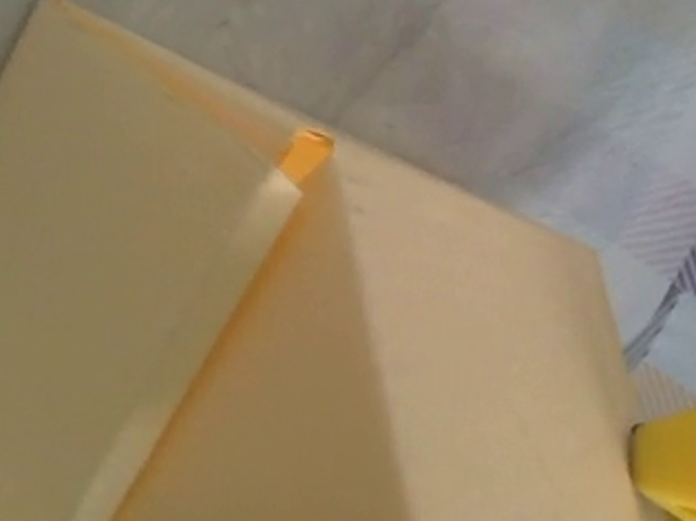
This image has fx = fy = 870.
Would you say point (16,206) lies more than 20 cm from where the camera is? Write 1 for yes and 0 for no.
0
How far apart are point (694,164) and point (641,334) in real space, point to point (cm)?
approx 24.8 cm
What's the as-the-crow-flies distance from point (321,515) to point (78,455) (cm)?
It's about 2.8 cm.
what's the real distance point (140,62) to point (197,279)
(Unit: cm)
About 2.6 cm, straight-line.
Can you tell how far point (78,455) is from the camera (cm)?
That's 9.9 cm.
Quick one: depth of point (197,279) (cm)?
Roughly 9.5 cm from the viewpoint.
